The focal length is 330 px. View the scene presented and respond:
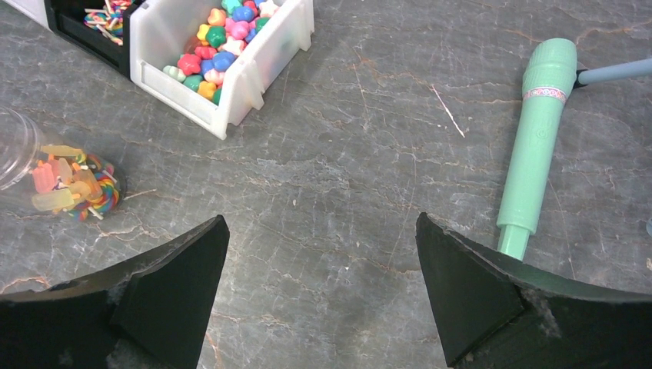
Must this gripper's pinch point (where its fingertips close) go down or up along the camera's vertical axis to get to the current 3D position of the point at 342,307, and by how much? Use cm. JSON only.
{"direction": "down", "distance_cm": 9.2}

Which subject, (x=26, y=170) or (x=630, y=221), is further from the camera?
(x=630, y=221)

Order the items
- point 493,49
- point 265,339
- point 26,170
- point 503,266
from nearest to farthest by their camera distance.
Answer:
point 503,266 < point 26,170 < point 265,339 < point 493,49

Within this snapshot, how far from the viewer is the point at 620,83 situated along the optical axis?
0.358 meters

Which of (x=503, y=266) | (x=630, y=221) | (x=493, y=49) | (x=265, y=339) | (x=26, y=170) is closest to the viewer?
(x=503, y=266)

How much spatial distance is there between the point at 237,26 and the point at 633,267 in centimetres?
45.1

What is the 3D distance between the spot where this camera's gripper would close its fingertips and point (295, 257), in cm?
17.0

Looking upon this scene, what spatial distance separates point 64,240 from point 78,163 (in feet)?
0.302

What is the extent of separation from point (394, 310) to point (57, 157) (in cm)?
30.0

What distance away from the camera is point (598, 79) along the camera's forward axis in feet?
1.030

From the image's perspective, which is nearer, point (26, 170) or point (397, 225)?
point (26, 170)

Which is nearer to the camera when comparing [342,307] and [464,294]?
[464,294]

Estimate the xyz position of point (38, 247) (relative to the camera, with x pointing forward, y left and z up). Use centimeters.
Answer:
(31.7, 27.5, -6.0)

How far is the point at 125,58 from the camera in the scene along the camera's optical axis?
0.325 metres

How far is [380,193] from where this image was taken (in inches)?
12.86

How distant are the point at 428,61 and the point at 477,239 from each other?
201 mm

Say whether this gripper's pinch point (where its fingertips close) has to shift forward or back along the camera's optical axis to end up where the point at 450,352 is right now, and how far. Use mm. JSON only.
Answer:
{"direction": "back", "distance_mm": 39}

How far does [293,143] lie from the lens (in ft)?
1.129

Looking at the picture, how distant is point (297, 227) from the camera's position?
318 mm

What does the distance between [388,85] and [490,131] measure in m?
0.117

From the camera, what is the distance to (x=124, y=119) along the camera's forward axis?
1.170 ft

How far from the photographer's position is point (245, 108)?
338 millimetres

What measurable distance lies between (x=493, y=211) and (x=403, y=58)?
19.1 centimetres

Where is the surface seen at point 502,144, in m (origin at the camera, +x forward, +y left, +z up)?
(0.339, -0.183, 0.042)

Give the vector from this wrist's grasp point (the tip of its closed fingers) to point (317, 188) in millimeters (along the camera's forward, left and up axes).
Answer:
(180, 6, 14)

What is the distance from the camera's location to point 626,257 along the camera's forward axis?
0.304 m

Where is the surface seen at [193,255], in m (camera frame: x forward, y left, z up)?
(0.110, 0.044, -0.023)
